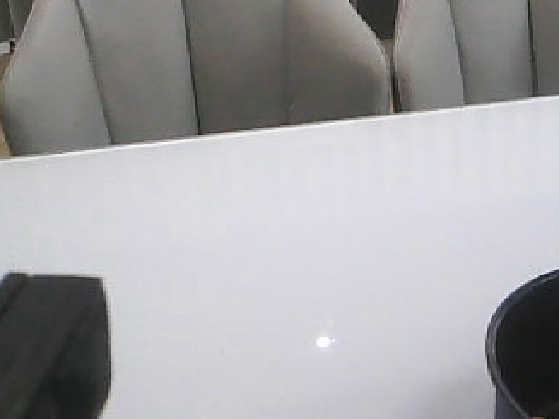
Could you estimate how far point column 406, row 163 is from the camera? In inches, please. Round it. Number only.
32
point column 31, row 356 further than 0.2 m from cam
nope
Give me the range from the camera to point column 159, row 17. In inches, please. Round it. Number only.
45
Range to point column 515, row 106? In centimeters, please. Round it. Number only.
92
